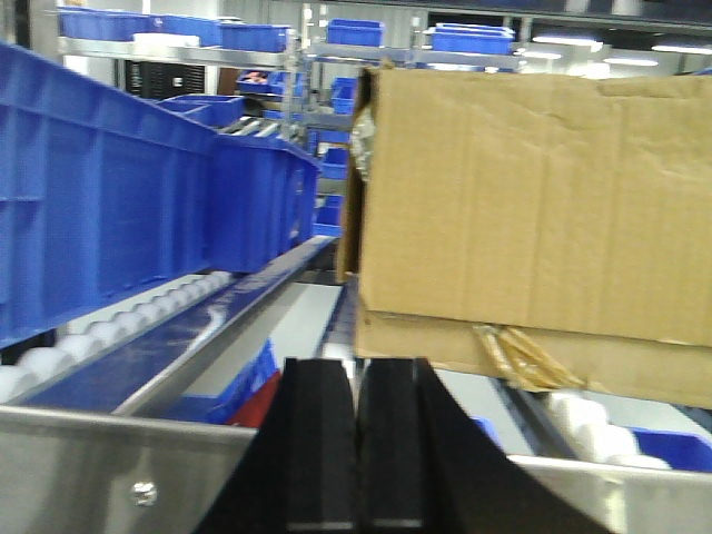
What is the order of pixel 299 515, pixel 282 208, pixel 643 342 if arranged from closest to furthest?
pixel 299 515 → pixel 643 342 → pixel 282 208

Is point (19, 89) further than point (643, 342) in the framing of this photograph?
No

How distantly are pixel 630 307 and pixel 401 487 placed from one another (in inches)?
12.11

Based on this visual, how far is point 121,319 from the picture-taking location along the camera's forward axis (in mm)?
433

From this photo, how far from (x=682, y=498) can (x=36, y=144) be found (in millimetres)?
361

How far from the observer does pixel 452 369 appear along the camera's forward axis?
14.37 inches

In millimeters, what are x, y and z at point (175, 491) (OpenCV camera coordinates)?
(-64, 87, 197)

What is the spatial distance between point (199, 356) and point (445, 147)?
0.195 meters

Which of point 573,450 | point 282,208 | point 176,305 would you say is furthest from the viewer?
point 282,208

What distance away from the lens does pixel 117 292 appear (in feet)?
1.468

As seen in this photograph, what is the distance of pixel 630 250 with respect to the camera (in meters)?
0.340

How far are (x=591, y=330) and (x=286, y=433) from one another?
0.302 meters

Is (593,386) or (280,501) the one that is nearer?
(280,501)

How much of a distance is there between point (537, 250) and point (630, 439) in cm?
11.7

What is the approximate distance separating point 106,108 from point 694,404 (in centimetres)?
43.9

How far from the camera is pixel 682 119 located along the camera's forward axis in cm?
33.2

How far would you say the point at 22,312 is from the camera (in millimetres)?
322

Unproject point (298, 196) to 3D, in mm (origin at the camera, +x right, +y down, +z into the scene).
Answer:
(-93, -77, 881)

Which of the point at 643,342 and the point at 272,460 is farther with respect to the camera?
the point at 643,342

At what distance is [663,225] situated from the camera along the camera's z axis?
336 millimetres

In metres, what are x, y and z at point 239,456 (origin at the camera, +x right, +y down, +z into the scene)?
(-0.043, 0.078, 0.203)

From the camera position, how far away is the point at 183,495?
19.7 centimetres

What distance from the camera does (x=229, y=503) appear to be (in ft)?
0.235
